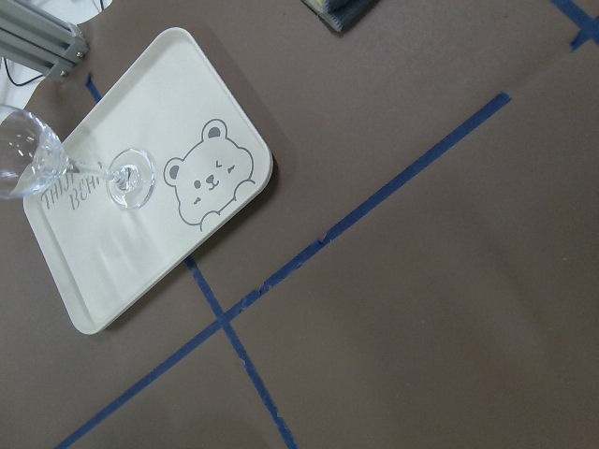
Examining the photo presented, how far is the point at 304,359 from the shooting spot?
1.282ft

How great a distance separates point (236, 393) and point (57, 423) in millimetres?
256

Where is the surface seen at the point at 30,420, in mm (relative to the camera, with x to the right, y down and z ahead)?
(-333, 244, 531)

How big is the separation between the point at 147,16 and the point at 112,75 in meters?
0.081

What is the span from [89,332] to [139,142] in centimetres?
22.2

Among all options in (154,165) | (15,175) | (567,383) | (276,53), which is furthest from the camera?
(154,165)

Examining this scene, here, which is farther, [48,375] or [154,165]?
[48,375]

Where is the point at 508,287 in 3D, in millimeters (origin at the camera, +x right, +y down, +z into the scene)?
(158, 49, 328)

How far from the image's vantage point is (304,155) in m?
0.408

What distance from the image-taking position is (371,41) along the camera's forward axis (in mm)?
390

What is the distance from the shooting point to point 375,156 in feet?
1.245

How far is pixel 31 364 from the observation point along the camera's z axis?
0.538m

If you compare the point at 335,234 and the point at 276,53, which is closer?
the point at 335,234

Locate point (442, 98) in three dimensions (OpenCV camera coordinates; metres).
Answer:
(0.118, -0.104, 0.360)

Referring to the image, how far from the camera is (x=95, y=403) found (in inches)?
19.23

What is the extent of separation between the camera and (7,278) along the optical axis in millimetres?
570

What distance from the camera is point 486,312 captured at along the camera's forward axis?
33.3 centimetres

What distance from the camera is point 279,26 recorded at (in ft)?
1.413

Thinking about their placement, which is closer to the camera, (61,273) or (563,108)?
(563,108)

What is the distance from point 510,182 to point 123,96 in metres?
0.424

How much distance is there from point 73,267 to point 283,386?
30.0cm

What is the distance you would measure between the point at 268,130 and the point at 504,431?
325 mm

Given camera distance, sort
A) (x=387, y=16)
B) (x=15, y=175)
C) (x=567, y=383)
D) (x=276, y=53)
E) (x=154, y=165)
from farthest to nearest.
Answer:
(x=154, y=165) > (x=276, y=53) > (x=387, y=16) > (x=15, y=175) > (x=567, y=383)
